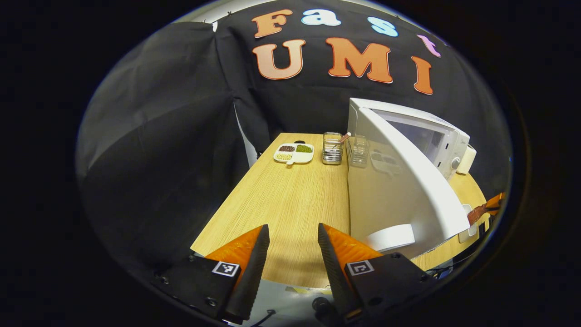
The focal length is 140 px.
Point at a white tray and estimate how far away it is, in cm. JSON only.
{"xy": [301, 157], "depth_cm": 56.3}
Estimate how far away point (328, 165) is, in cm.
52.8
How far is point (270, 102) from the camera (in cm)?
82.7
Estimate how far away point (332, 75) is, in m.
0.615
